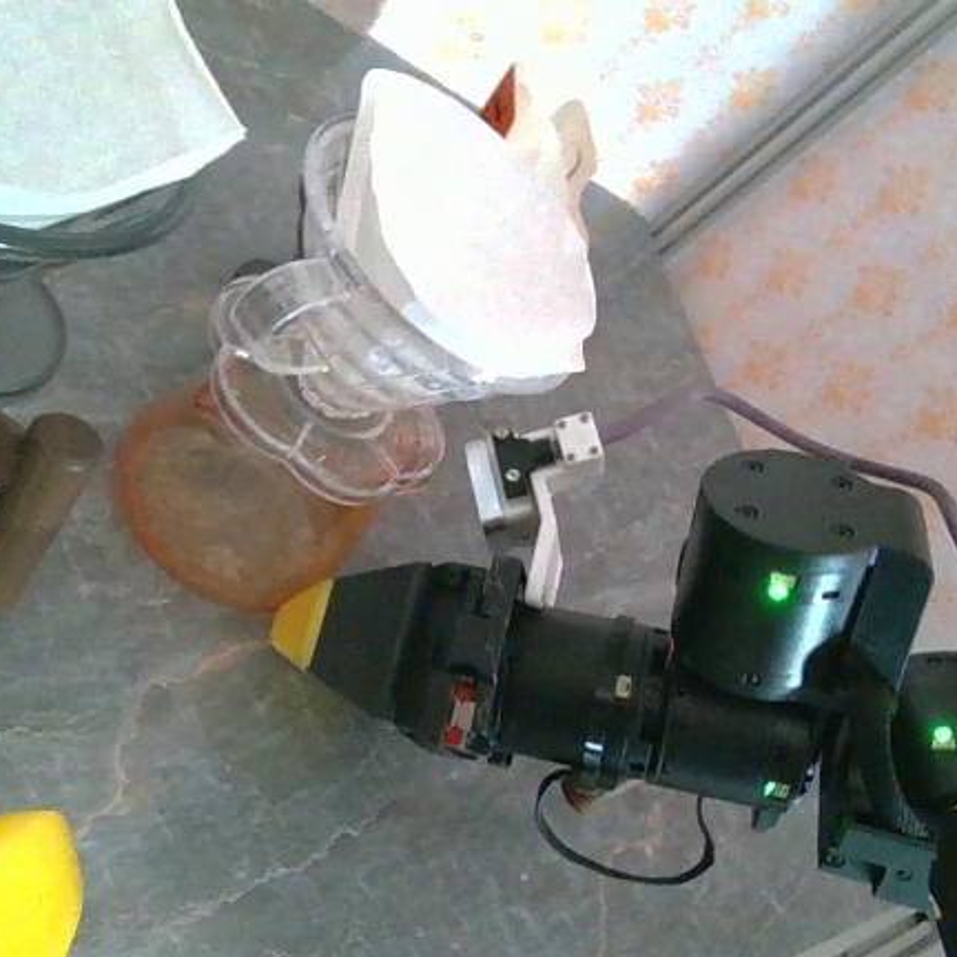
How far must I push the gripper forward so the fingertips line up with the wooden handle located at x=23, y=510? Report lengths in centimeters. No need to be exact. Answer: 15 cm or so.
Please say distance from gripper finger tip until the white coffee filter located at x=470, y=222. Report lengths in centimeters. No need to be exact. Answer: Distance is 21 cm.
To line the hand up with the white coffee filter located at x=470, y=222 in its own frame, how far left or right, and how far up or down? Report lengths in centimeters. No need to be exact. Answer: Shift 1 cm to the left and 4 cm up.
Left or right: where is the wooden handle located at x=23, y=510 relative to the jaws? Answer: Hmm, left.
